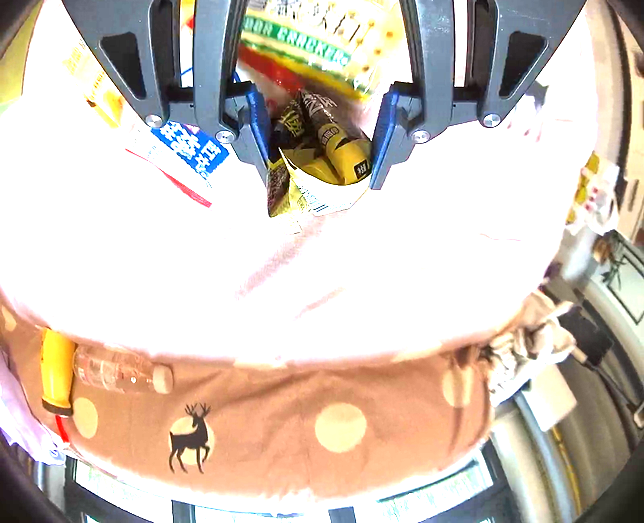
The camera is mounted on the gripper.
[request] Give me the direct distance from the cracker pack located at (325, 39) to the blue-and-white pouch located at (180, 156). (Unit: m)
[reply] 0.109 m.
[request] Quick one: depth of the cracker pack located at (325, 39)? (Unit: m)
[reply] 0.095 m.
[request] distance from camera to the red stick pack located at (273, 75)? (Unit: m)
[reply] 0.105 m.
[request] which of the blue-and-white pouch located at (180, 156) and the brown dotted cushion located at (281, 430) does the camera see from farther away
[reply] The brown dotted cushion.
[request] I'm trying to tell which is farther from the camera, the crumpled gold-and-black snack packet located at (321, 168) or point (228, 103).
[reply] The crumpled gold-and-black snack packet located at (321, 168).
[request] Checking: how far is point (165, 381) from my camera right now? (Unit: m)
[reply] 0.234 m.
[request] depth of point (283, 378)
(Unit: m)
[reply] 0.284 m.
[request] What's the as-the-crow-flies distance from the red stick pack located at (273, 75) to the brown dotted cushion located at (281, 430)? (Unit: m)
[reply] 0.340 m.
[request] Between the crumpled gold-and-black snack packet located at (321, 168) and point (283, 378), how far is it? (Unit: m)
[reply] 0.277 m.
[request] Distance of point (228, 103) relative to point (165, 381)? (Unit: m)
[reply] 0.323 m.
